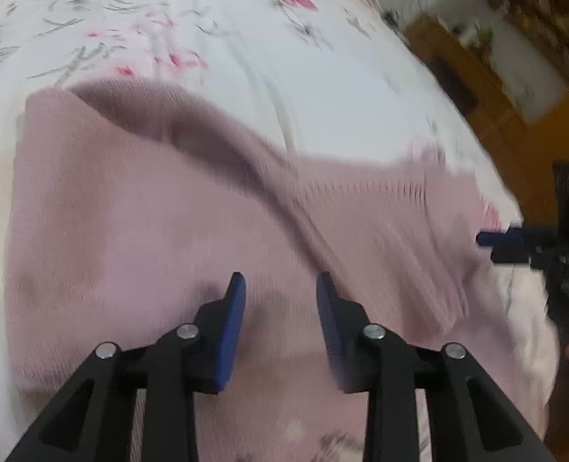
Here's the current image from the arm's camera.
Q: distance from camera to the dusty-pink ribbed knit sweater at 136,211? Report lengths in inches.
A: 5 in
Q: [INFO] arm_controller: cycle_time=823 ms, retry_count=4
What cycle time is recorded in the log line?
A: 823 ms
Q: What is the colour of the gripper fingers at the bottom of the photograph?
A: The gripper fingers are black.
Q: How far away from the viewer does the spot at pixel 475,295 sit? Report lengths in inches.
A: 10 in
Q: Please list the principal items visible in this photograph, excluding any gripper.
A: A garment, patterned fabric, brown wooden furniture
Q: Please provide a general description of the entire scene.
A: A dusty-pink garment lies partly folded on a pale fabric with a floral pattern. Dark gripper fingers extend into view from the bottom edge, and another dark mechanical part appears at the right edge. Brown wooden furniture is visible in the upper right corner.
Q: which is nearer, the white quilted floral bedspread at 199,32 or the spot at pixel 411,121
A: the white quilted floral bedspread at 199,32
